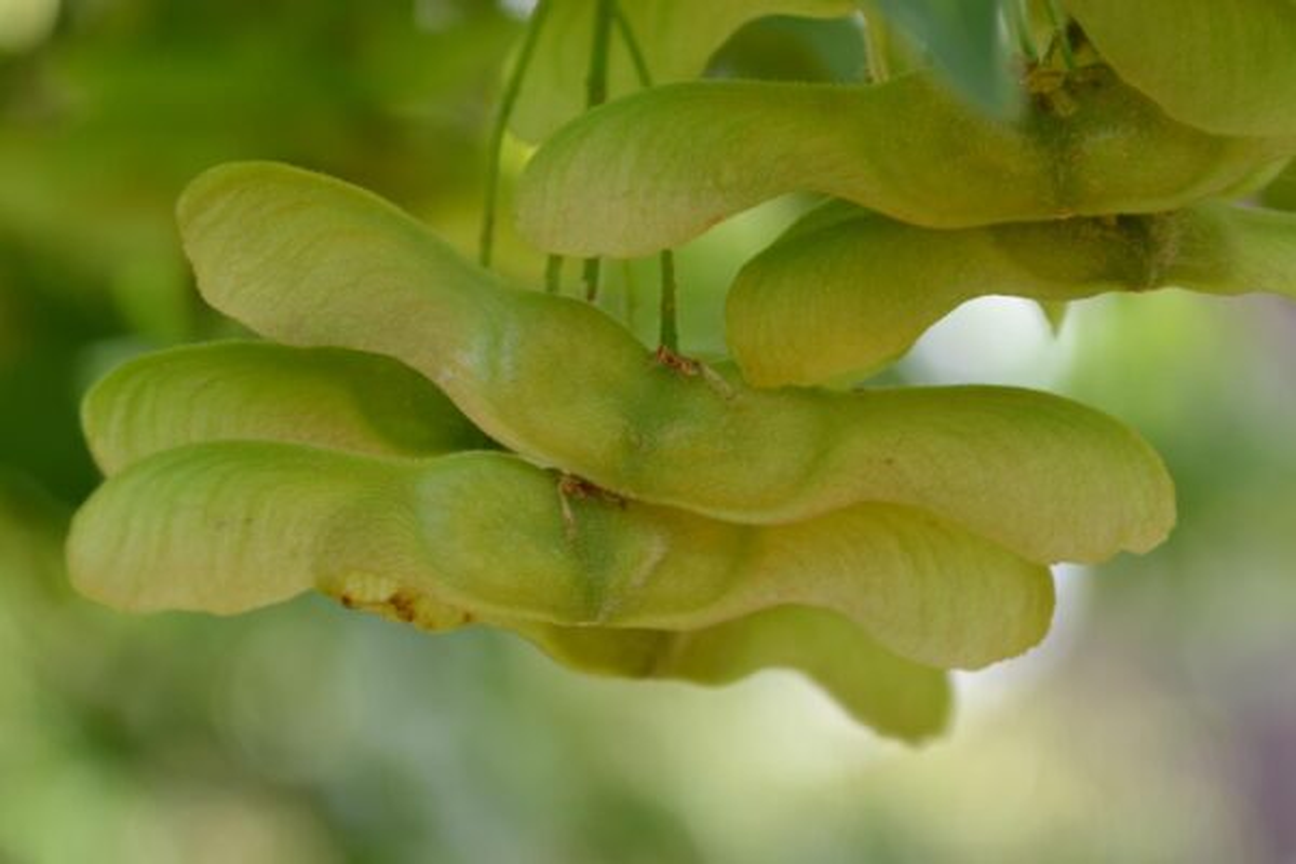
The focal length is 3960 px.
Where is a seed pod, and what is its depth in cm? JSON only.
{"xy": [655, 407], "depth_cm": 26.6}
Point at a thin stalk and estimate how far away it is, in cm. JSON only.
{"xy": [668, 305], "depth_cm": 27.7}
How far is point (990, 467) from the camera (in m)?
0.265
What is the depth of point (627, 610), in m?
0.267
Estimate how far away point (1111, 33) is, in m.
0.247
